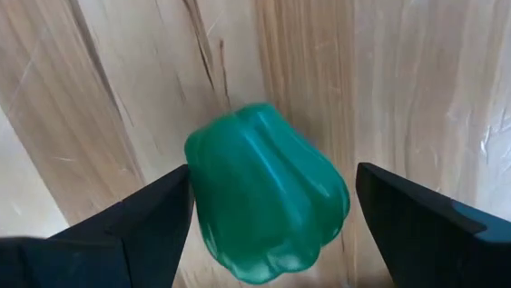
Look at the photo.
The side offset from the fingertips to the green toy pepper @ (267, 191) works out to 0.6 centimetres to the left.
